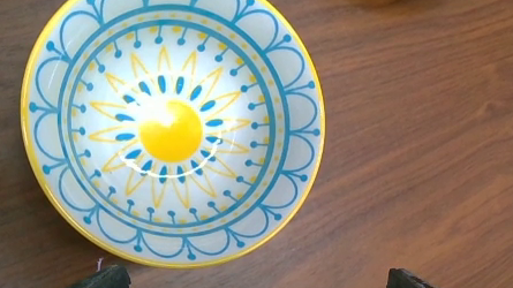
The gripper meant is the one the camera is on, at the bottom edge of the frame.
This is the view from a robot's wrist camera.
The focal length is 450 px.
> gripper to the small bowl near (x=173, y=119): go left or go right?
Left
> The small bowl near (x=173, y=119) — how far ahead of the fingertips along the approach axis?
Roughly 97 millimetres
